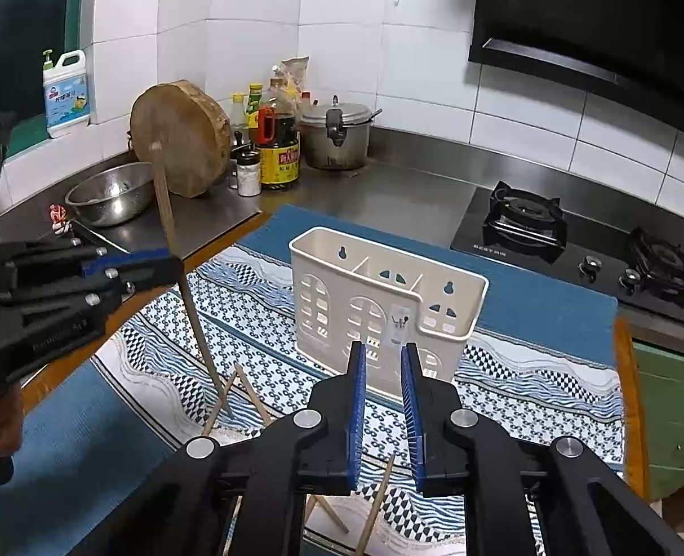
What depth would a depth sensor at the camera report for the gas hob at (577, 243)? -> about 72.2 centimetres
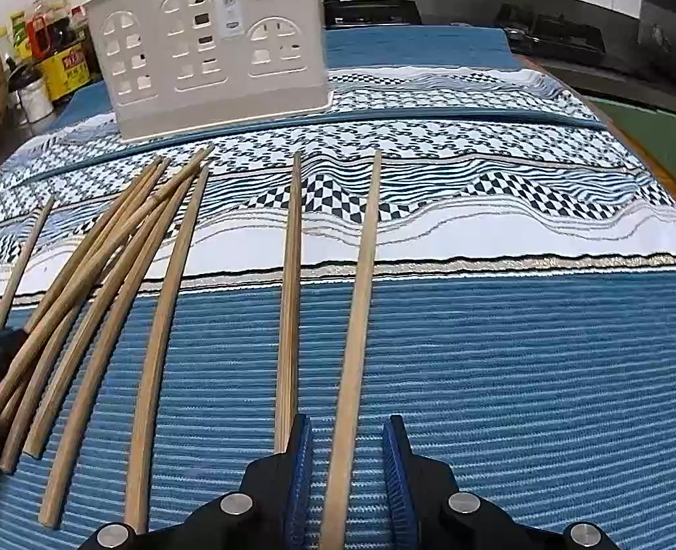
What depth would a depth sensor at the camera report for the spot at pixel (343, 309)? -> about 16.4 centimetres
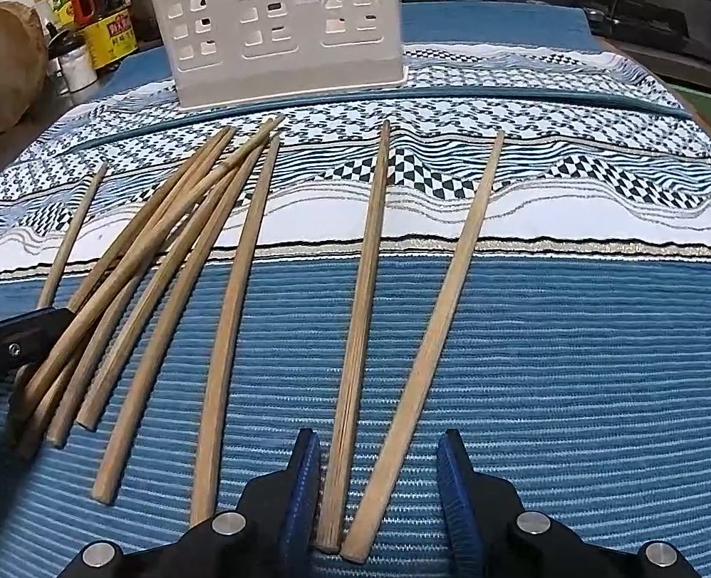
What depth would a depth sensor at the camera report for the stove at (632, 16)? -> about 64.3 centimetres
